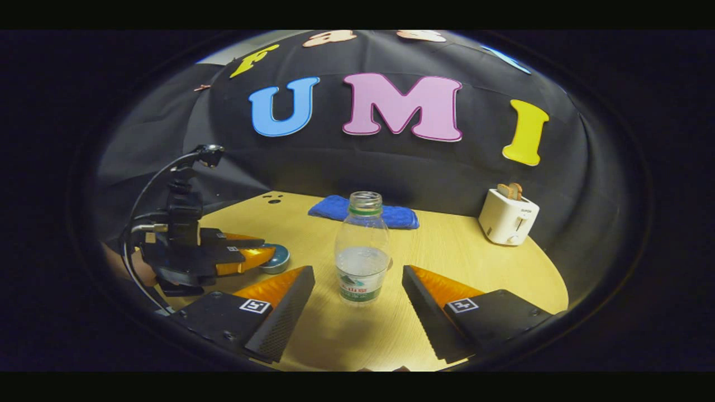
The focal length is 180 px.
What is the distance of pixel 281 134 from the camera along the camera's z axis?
68.5cm

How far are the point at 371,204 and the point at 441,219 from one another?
52.2 centimetres

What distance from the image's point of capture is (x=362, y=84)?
1.667ft

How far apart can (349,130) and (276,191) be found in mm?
503

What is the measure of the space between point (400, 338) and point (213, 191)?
1006mm

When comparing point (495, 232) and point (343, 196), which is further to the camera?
point (343, 196)

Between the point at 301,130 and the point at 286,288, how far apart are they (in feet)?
2.47

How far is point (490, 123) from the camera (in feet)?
1.45

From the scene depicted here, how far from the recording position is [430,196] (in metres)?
0.67

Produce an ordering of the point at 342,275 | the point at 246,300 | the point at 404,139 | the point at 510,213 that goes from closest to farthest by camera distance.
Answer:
1. the point at 246,300
2. the point at 342,275
3. the point at 510,213
4. the point at 404,139

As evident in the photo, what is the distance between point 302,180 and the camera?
0.79m

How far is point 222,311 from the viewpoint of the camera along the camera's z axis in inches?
2.42

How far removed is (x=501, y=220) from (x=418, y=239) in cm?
28.2

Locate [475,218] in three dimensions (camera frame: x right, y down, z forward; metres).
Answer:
(0.500, -0.001, 0.639)

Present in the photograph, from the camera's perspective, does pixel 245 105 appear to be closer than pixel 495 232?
No

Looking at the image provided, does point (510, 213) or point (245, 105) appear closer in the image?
point (510, 213)

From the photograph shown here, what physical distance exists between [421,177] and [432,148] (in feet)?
0.44

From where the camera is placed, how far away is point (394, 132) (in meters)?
0.58

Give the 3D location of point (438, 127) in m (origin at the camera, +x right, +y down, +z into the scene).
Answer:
(0.299, -0.367, 0.525)

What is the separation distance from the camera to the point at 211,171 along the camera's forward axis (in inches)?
27.15

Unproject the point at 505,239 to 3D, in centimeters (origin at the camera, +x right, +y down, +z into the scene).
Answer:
(47.7, 7.5, 42.7)

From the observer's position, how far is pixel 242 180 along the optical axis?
779 mm

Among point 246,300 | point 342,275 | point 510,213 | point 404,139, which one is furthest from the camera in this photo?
point 404,139
